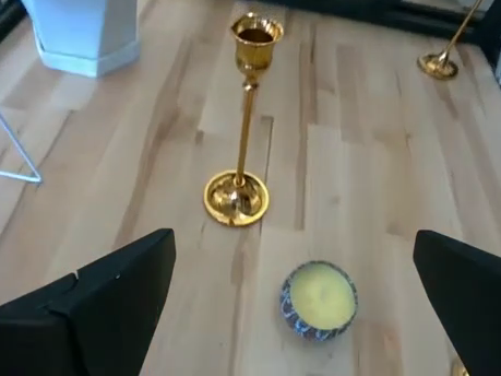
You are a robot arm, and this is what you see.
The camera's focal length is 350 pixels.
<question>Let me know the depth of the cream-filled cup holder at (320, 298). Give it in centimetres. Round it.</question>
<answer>About 29 centimetres.</answer>
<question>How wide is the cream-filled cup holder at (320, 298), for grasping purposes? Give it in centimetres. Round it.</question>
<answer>About 6 centimetres.</answer>
